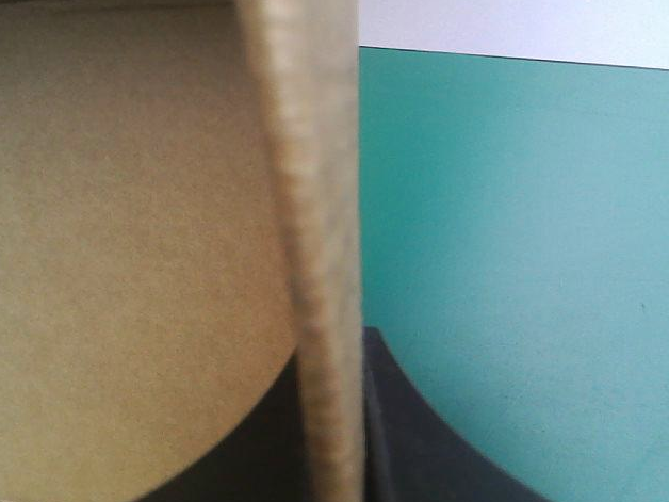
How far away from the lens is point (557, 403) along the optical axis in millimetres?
375

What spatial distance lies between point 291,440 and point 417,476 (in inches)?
0.73

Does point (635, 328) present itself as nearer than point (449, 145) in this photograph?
Yes

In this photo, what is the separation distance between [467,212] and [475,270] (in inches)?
2.09

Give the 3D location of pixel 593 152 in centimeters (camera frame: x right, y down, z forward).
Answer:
(21.4, -8.1, 43.5)

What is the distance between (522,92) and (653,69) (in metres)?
0.10

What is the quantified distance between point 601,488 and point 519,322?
118mm

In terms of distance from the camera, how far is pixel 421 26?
1.788 feet

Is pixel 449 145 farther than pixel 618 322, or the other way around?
pixel 449 145

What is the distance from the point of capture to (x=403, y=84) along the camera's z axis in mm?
528

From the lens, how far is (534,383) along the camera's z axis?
385 mm

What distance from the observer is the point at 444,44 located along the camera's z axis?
52.7 cm

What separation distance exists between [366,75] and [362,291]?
239mm

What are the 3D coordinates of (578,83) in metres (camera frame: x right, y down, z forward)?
(0.217, -0.149, 0.464)

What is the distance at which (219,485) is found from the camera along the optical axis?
0.06m

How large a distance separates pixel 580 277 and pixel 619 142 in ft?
0.40

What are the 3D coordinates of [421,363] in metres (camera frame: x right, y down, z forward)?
(0.068, 0.088, 0.416)

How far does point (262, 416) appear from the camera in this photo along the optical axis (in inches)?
3.26

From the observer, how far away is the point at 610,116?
443 mm

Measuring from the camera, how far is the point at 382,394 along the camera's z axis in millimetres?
91

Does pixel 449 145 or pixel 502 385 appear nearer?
pixel 502 385
